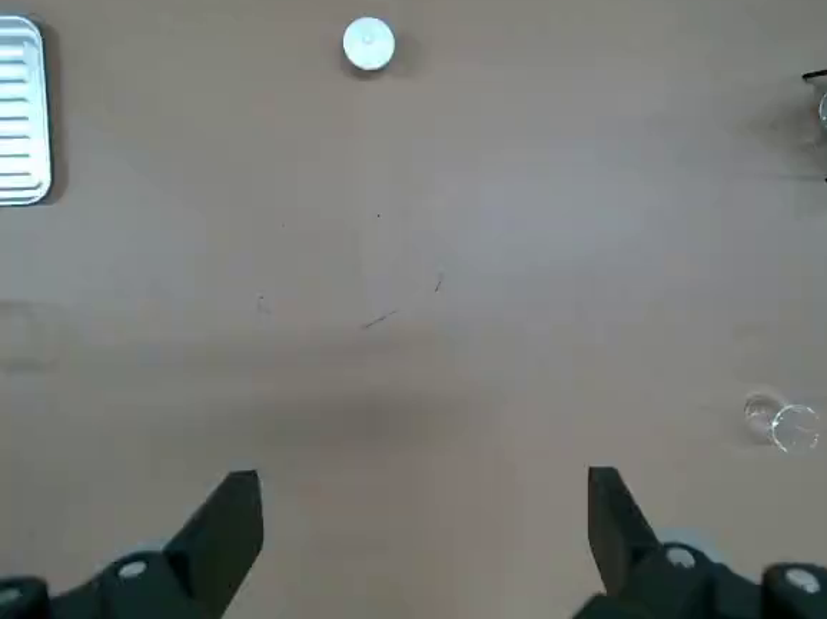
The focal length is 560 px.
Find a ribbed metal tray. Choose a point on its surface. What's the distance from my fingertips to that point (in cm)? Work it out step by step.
Where the fingertips would meet: at (429, 472), depth ≈ 15.6 cm
Ribbed metal tray: at (23, 89), depth ≈ 59.6 cm
Ahead = object depth - fingertip depth = 59.6 - 15.6 = 44.0 cm
Right of the fingertips ≈ -46.4 cm
Down from the fingertips ≈ -26.0 cm
Total distance = √(ahead² + right² + down²) = √(44.0² + (-46.4)² + (-26.0)²) = 69.0 cm
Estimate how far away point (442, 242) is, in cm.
60.7
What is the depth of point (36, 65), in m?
0.59
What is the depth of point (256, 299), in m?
0.61
